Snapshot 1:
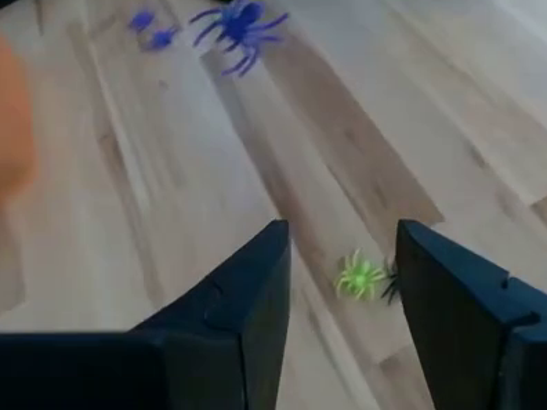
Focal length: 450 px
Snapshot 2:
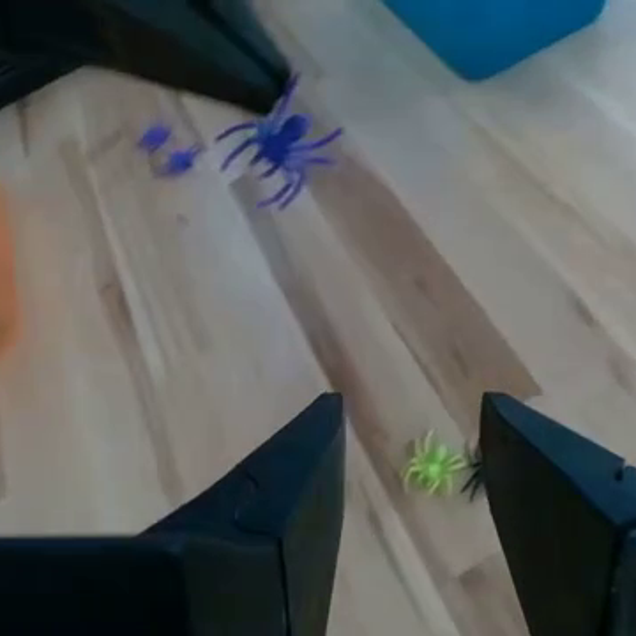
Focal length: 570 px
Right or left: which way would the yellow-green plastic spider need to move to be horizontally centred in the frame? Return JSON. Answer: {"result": "left"}
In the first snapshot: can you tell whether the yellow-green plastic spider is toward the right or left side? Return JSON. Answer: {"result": "right"}
